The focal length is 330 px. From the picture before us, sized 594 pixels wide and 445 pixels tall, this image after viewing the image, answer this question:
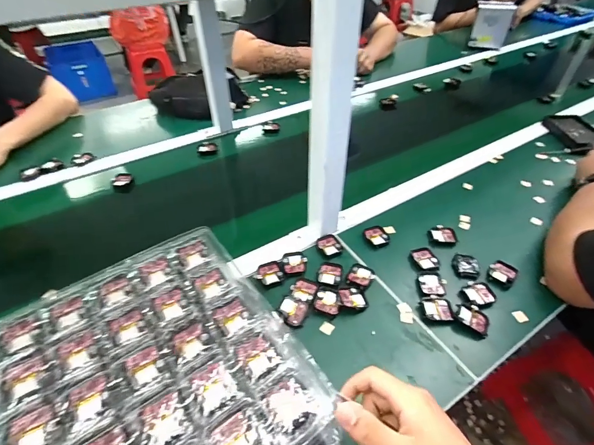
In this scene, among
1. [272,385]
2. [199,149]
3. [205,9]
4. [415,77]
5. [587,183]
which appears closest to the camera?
[272,385]

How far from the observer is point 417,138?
53.20 inches

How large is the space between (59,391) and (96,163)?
597 millimetres

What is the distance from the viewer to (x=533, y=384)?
1179 mm

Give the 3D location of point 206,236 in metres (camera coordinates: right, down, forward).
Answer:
(-0.122, 0.019, 0.451)

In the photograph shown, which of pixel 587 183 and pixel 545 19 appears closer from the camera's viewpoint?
pixel 587 183

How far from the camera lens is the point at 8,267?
1.07 m

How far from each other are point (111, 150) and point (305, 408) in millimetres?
929

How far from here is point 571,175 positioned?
0.71 metres

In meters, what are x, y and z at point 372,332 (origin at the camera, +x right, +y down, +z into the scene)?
(0.105, 0.152, 0.464)

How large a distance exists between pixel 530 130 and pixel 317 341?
2.652 ft

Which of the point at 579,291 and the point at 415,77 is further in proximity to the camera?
the point at 415,77

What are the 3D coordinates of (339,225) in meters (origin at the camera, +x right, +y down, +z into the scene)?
(0.078, 0.006, 0.611)

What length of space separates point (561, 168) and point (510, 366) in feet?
2.77

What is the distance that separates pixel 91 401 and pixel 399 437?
276 millimetres

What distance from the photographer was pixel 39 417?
0.30 m

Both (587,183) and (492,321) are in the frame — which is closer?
(492,321)

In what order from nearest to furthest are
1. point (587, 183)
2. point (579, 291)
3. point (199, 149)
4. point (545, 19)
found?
point (579, 291) → point (587, 183) → point (199, 149) → point (545, 19)

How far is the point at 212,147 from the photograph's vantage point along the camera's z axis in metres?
0.82

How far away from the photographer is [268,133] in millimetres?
885

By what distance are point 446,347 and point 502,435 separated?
88.3 centimetres

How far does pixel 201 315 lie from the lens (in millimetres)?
357

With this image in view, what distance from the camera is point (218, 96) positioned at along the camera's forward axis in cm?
80.3
